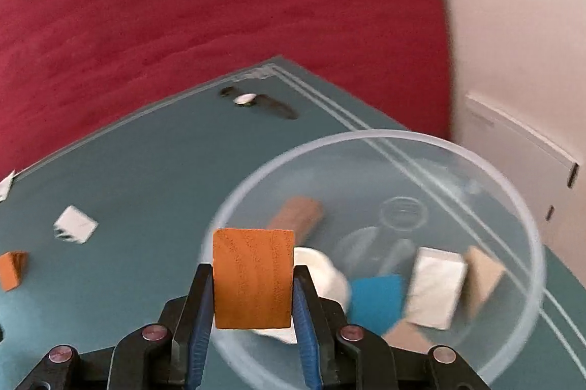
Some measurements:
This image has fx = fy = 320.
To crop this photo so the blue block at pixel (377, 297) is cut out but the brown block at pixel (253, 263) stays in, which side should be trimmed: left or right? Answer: Right.
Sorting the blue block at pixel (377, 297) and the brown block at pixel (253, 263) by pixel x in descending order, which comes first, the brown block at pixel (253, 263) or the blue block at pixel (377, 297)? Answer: The blue block.
